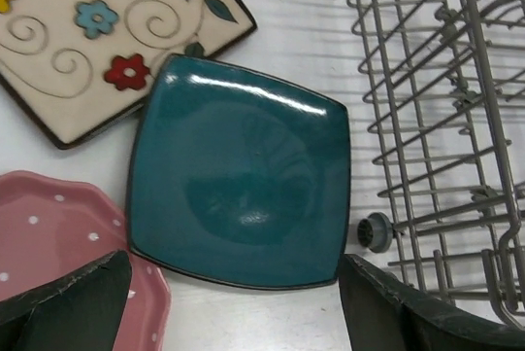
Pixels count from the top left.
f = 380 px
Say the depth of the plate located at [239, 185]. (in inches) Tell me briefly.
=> In this image, the depth of the plate located at [239, 185] is roughly 12.4 in.
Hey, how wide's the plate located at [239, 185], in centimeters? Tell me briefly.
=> The plate located at [239, 185] has a width of 18.2 cm.
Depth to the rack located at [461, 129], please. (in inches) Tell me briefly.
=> From the lens, the rack located at [461, 129] is about 15.1 in away.
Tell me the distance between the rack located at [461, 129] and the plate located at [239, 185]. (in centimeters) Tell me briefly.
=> The rack located at [461, 129] and the plate located at [239, 185] are 24.2 cm apart.
